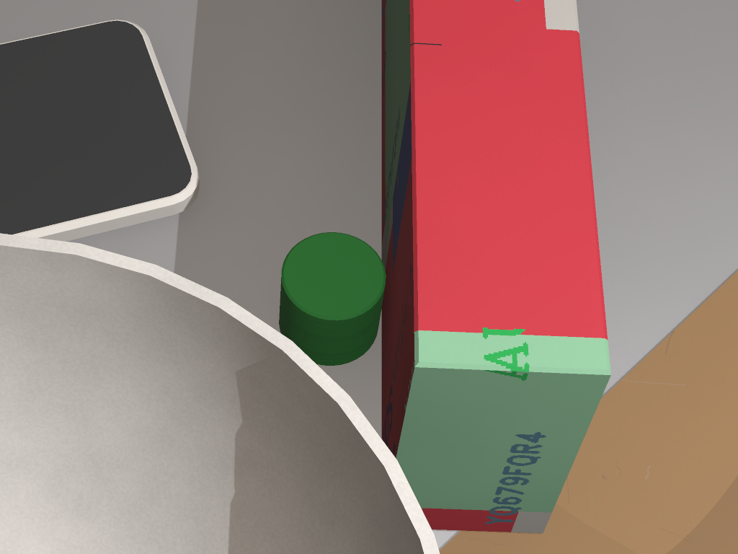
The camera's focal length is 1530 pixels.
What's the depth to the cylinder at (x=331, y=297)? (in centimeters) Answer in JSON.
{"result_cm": 39}
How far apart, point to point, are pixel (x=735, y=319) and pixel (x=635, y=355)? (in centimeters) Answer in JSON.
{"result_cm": 3}
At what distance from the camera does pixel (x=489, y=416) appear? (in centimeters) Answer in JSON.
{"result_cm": 33}
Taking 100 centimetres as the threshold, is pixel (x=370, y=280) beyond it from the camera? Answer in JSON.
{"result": false}
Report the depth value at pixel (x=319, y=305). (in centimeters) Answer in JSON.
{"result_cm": 39}
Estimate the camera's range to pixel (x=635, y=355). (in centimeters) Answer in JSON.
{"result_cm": 42}
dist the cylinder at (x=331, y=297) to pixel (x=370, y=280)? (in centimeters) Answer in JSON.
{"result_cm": 1}
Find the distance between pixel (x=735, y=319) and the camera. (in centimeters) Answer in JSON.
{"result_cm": 42}
